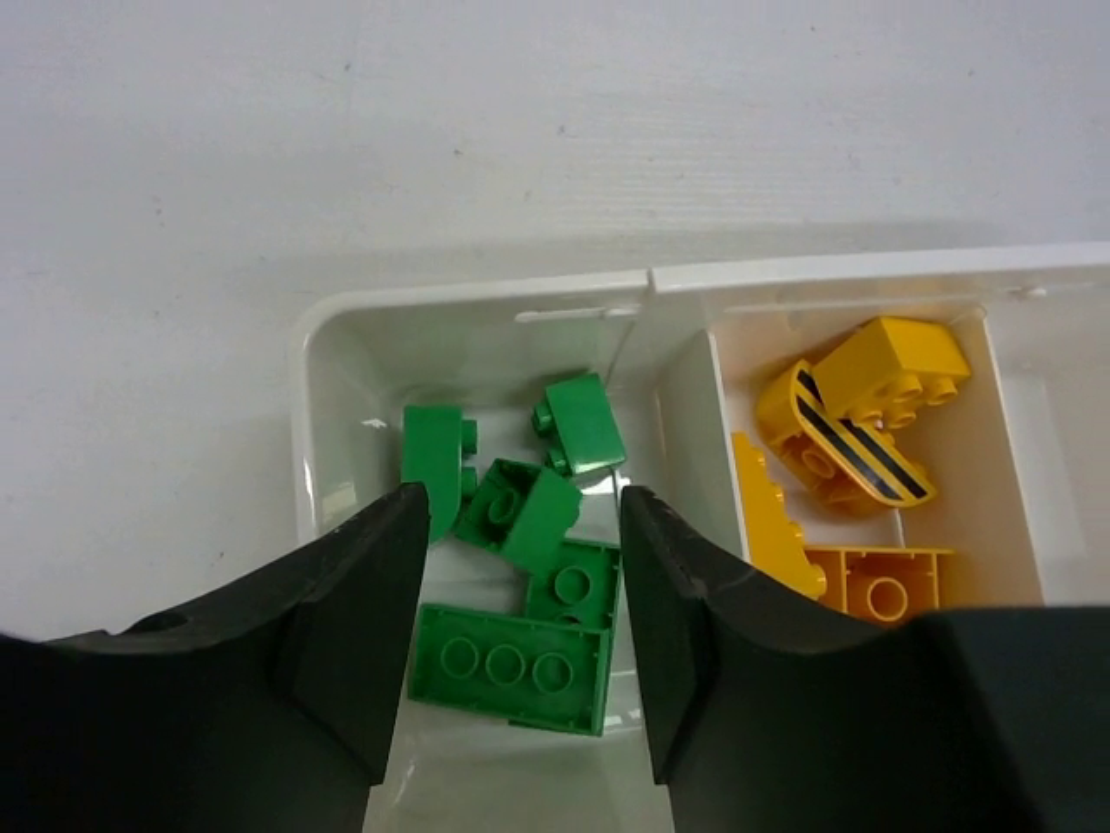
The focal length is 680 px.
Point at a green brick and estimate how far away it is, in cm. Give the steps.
Location: (533, 672)
Edges: (503, 716), (519, 619)
Apparent size = √((519 - 503)² + (716 - 619)²) = 98 px
Actual size ≈ 3.1 cm
Depth = focal length × actual size / apparent size = 680 × 3.1 / 98 = 21.5 cm
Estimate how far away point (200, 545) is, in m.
0.24
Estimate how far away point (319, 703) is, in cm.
7.9
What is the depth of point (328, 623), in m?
0.08
